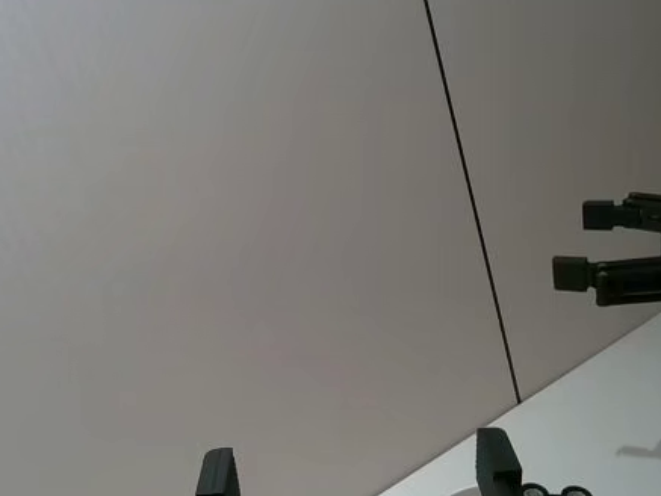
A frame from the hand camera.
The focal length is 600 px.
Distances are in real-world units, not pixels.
The distance separating the point at (88, 186) and the point at (439, 410) is roughly 37.6 cm.
The distance from the camera to the point at (277, 85) is 46.9 cm.
Comparing the point at (439, 410) with the point at (91, 399), the nearer to the camera is the point at (91, 399).
As far as I can tell, the point at (17, 324) is 40.6 cm from the camera.
The photo places the point at (88, 186) at a depth of 41.8 cm.
The point at (61, 156) and the point at (17, 324) sit about 11.9 cm from each other.
